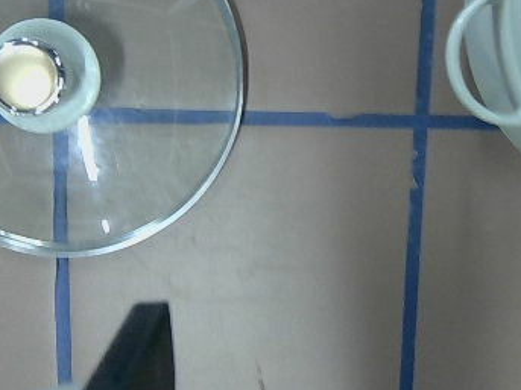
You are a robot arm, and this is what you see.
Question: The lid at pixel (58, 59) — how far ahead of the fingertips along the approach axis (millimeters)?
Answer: 255 millimeters forward.

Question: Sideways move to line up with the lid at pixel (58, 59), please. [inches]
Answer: My estimate is 6.7 inches to the left.

